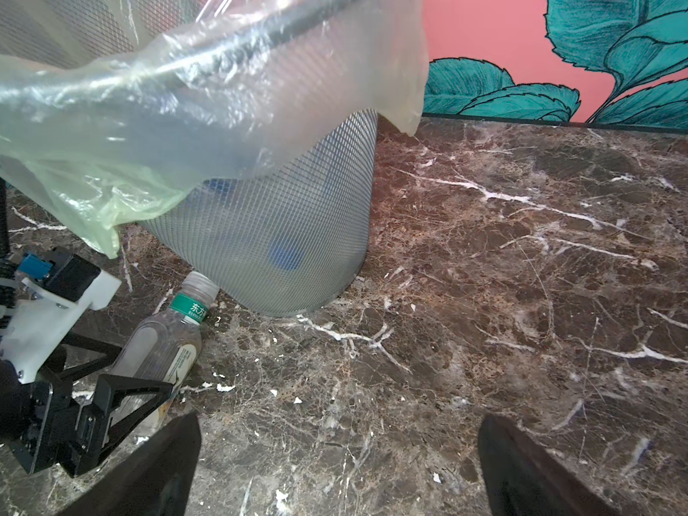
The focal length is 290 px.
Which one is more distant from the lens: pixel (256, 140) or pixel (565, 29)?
pixel (565, 29)

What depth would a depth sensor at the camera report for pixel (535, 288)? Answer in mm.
~343 millimeters

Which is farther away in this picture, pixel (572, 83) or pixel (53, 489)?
pixel (572, 83)

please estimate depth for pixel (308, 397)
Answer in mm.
~307 millimeters

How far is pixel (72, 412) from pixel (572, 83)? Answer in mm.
~697 millimeters

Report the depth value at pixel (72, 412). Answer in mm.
~211 millimeters

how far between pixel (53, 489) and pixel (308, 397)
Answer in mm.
~278 millimeters

